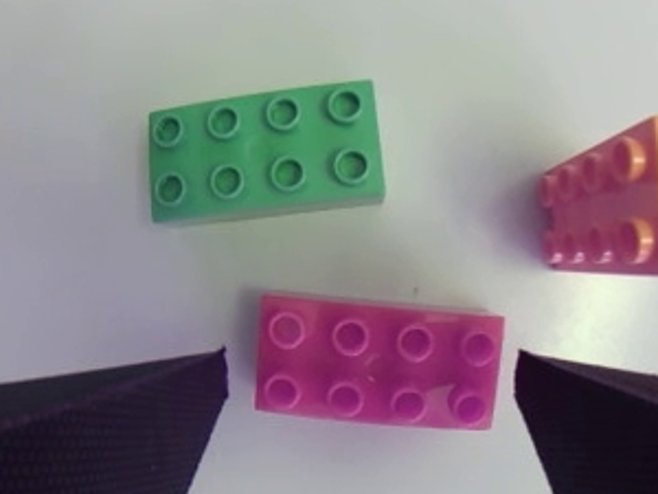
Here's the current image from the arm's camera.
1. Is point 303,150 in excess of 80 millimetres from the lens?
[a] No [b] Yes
b
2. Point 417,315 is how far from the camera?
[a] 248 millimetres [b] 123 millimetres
b
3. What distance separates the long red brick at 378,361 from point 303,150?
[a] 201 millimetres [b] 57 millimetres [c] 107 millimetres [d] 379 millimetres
b
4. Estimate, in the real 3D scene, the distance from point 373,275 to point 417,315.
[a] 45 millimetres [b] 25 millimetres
b
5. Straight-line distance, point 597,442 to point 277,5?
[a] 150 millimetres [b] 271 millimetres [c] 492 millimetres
a
